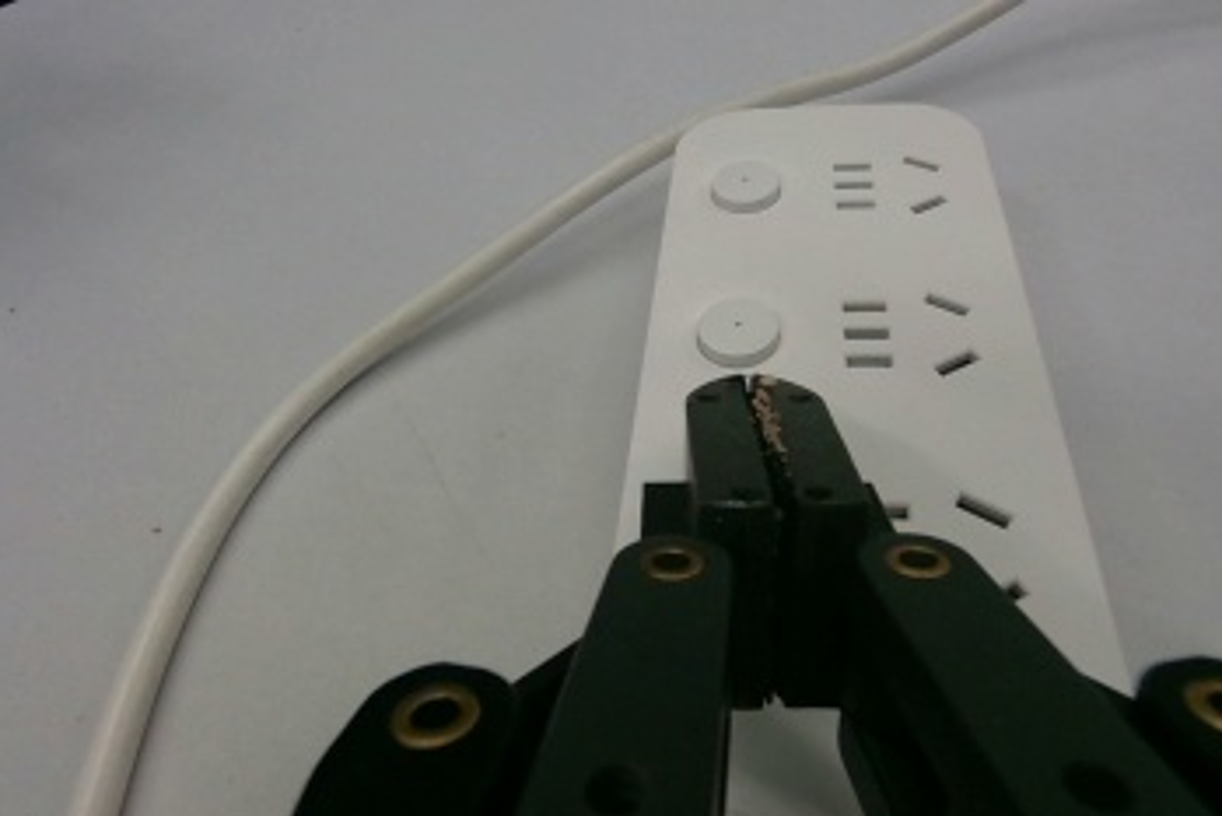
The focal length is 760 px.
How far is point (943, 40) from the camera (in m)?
0.240
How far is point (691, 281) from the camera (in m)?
0.143
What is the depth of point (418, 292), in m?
0.189
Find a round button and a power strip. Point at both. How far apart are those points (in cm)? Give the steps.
Round button: at (737, 323), depth ≈ 13.2 cm
Power strip: at (838, 285), depth ≈ 13.8 cm
Difference across the image ≈ 2.0 cm
Depth difference = 13.8 − 13.2 = 0.6 cm
Straight-line distance = √(difference across the image² + depth difference²) = √(2.0² + 0.6²) = 2.1 cm
